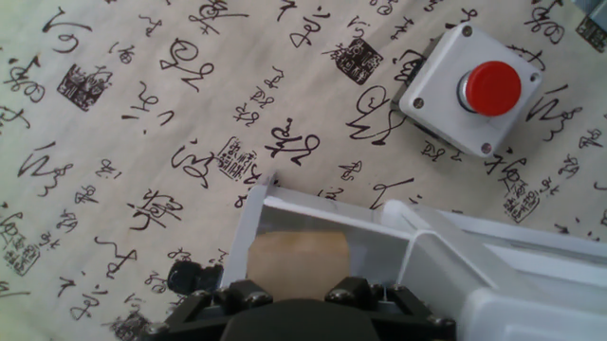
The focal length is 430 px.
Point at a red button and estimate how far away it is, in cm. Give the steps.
Location: (494, 80)
Opposite edges: (488, 116), (498, 62)
Apparent span = sqrt((498 - 488)^2 + (116 - 62)^2) = 55 px
Physical span: about 3.2 cm
Distance from the camera = focal length * physical span / apparent span = 430 * 3.2 / 55 = 25.0 cm
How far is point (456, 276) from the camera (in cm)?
19.3
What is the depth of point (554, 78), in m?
0.344
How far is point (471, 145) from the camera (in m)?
0.286
